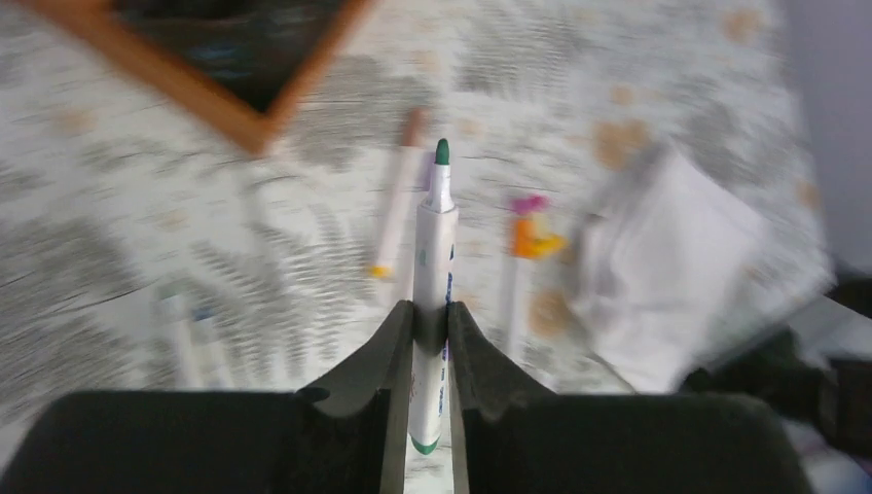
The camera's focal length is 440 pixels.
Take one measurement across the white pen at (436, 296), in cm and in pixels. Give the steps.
True size ≈ 1.2 cm
Edges: (412, 295), (450, 297)
Size in the image = sqrt((450 - 412)^2 + (297 - 295)^2) = 38 px
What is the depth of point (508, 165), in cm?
34.4
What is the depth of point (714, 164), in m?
0.463
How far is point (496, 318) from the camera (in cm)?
33.2
